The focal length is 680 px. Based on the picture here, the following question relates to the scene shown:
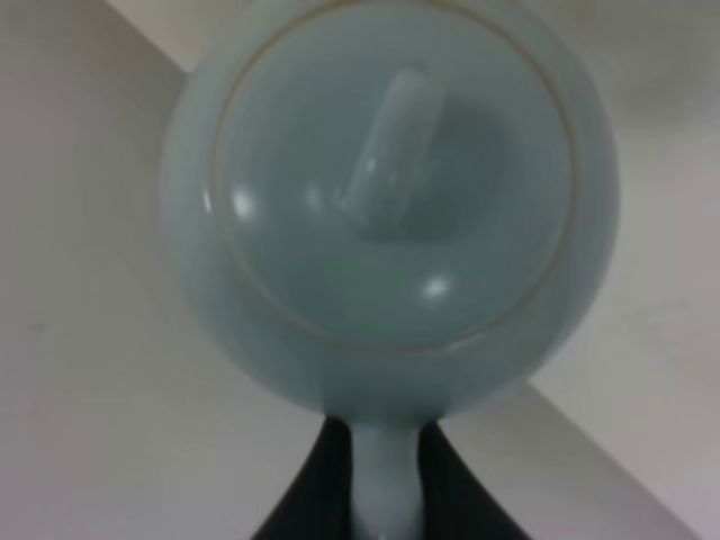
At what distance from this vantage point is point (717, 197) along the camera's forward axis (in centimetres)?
19.5

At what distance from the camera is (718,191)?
19.4 cm

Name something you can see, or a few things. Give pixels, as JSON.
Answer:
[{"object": "pale blue teapot", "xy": [388, 201]}]
